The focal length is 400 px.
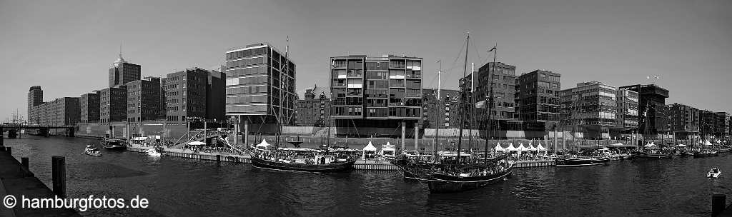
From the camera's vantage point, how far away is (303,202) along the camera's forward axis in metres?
46.6

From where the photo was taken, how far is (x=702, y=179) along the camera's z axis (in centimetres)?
7275

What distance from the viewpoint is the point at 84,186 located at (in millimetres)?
55219

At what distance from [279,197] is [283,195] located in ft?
3.18

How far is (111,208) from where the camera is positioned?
4212 centimetres

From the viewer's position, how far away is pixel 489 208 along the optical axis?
45.6 meters

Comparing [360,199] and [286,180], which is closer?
[360,199]

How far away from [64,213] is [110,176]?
184ft

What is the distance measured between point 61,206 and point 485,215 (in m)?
36.3

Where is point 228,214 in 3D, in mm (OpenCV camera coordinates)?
(-13908, 10729, 40281)

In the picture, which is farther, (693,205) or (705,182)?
(705,182)

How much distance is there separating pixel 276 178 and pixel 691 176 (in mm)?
78469

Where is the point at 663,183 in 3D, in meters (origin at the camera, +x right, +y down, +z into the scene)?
(50.15, 12.70, 67.12)

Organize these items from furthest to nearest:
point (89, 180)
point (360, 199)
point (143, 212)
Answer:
point (89, 180)
point (360, 199)
point (143, 212)

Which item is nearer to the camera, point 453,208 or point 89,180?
point 453,208

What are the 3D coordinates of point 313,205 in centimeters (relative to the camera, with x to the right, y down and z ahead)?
(-597, 1101, 4528)

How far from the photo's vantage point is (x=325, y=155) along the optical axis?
75.4m

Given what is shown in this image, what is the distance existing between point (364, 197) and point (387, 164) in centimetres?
2576

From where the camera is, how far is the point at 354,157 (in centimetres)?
7631

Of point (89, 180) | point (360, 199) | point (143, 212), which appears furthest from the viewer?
point (89, 180)

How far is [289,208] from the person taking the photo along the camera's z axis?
142ft

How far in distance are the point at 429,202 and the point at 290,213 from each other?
16697 mm

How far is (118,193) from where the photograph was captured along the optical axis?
167ft
